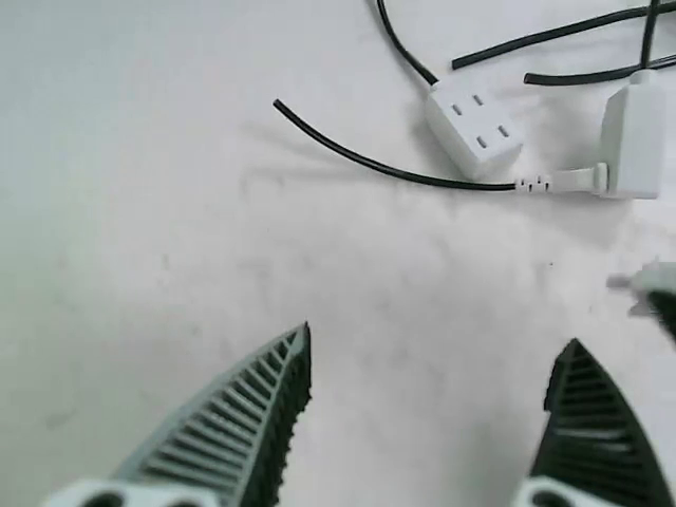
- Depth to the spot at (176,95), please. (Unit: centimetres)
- 27.5 cm
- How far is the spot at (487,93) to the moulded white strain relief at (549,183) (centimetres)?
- 5.3 cm
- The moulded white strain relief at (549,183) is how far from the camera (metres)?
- 0.232 m
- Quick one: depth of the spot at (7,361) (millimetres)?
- 231 mm
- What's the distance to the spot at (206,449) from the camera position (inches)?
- 3.4 in
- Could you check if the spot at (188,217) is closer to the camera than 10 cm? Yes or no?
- no
